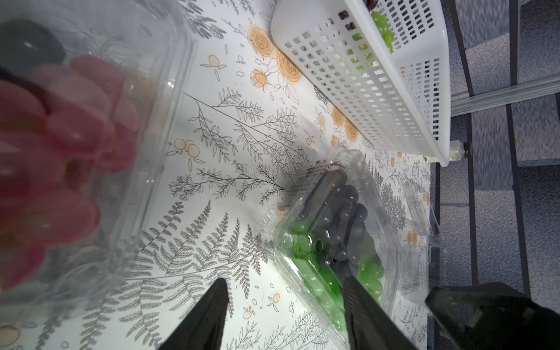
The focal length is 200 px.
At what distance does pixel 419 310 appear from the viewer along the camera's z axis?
0.499 m

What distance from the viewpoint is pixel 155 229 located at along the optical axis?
136 millimetres

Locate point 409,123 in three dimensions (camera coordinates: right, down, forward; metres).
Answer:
(0.154, -0.058, 0.239)

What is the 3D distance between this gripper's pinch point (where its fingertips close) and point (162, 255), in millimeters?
95

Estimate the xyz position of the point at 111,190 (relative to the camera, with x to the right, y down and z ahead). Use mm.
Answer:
(-106, 10, 122)

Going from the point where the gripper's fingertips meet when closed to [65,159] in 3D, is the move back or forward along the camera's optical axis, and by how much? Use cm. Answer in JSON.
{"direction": "back", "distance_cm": 2.5}

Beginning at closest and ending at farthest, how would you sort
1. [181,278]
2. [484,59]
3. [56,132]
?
[56,132] → [181,278] → [484,59]

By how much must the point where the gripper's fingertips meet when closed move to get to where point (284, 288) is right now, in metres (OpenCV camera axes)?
(0.002, 0.063, 0.114)

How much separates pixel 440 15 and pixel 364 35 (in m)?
0.340

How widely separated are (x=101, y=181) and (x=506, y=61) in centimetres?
88.7

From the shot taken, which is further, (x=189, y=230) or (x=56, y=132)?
(x=189, y=230)

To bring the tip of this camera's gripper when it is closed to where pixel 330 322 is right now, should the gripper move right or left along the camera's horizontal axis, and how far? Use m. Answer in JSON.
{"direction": "right", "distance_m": 0.062}

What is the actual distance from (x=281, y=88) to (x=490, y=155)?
751mm

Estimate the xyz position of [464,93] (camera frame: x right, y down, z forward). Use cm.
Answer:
(61.0, -25.3, 66.0)

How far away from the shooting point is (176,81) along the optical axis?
15.0cm

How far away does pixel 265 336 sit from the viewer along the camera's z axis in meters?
0.191

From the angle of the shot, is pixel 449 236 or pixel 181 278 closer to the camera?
pixel 181 278

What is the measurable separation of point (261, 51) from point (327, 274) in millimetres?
212

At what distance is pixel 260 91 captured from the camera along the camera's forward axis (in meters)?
0.203

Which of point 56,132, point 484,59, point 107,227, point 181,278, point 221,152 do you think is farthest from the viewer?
point 484,59

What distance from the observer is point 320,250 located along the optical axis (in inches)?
6.34

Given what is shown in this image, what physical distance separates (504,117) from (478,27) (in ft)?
0.997

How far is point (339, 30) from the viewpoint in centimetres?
15.9

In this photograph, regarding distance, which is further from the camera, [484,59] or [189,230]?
[484,59]

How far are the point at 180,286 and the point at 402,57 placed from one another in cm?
49.9

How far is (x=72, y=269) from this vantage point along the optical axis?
0.359 ft

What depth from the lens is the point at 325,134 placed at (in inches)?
10.78
